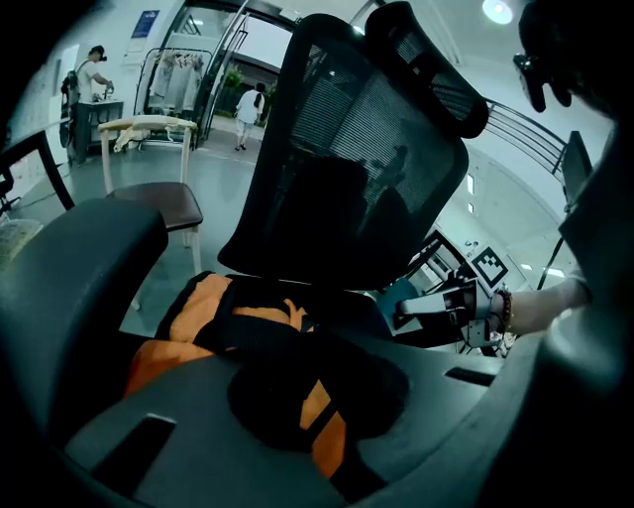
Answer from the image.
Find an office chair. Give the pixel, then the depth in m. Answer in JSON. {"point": [367, 148], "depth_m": 0.22}
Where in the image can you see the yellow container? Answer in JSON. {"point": null}
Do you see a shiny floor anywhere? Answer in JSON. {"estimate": true}
